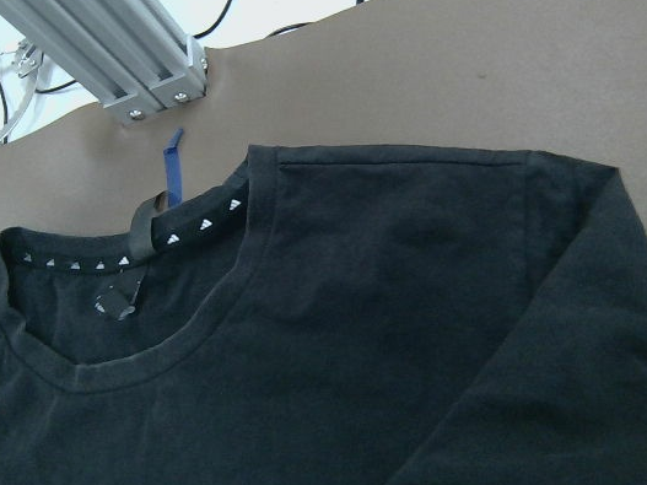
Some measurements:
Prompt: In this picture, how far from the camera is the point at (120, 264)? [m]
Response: 0.326 metres

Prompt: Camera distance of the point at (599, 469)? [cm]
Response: 20.3 centimetres

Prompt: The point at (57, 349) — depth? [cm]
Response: 32.2 centimetres

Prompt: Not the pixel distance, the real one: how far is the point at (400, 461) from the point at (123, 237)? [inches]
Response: 7.9 inches

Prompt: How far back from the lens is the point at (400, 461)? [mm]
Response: 233 millimetres

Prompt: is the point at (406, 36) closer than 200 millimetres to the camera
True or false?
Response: false

